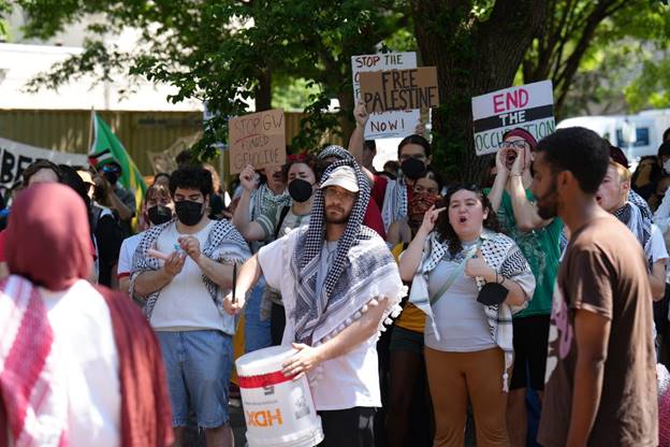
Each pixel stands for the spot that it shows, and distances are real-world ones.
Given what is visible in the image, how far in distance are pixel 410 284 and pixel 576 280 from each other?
2.89 m

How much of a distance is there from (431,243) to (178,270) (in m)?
1.40

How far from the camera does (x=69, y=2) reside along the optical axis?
14570mm

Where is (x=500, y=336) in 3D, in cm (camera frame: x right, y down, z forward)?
(88, 60, 603)

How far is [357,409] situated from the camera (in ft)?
17.3

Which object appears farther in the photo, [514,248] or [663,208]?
[663,208]

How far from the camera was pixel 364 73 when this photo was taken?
8.30 meters

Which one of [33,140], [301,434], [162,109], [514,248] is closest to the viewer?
[301,434]

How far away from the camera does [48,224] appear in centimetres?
340

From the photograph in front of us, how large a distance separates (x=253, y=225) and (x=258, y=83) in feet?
7.39

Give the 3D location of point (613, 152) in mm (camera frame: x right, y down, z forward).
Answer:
(1704, -437, 6941)

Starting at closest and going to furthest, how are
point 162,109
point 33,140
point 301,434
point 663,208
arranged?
1. point 301,434
2. point 663,208
3. point 33,140
4. point 162,109

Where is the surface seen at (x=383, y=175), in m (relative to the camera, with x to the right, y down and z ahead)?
(0.37, -0.36, 8.57)

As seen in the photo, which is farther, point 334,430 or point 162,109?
point 162,109

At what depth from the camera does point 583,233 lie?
3.76 metres

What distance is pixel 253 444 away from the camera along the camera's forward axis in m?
4.90

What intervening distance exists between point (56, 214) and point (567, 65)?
1589cm

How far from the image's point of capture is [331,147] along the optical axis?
23.1ft

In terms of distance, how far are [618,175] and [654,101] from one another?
23.1 metres

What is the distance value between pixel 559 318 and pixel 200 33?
743 cm

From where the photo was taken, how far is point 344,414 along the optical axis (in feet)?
17.2

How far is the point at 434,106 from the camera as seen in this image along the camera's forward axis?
8453 millimetres

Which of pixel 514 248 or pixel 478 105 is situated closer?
pixel 514 248
